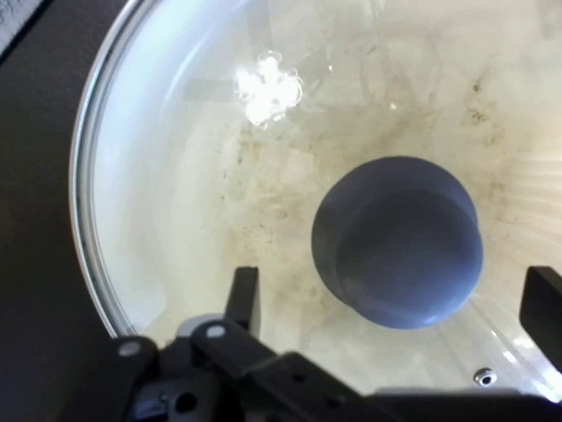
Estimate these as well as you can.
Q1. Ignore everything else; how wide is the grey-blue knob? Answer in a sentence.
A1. It measures about 62 mm.

